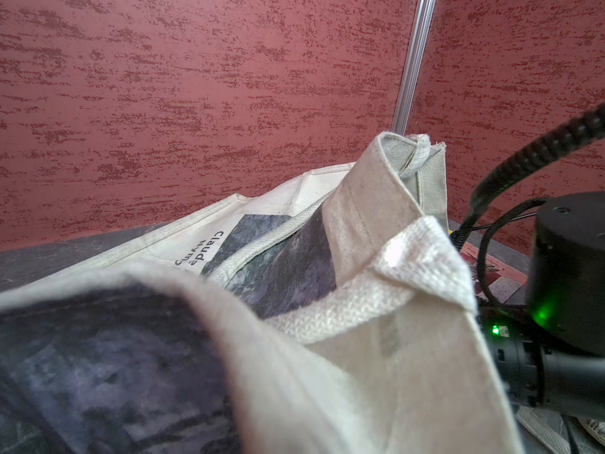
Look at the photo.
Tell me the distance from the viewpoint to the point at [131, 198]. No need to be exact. The depth is 0.51 m.
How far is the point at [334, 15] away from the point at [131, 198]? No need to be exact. Best guess: 0.58 m.
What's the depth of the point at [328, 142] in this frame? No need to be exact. It's about 0.72 m away.
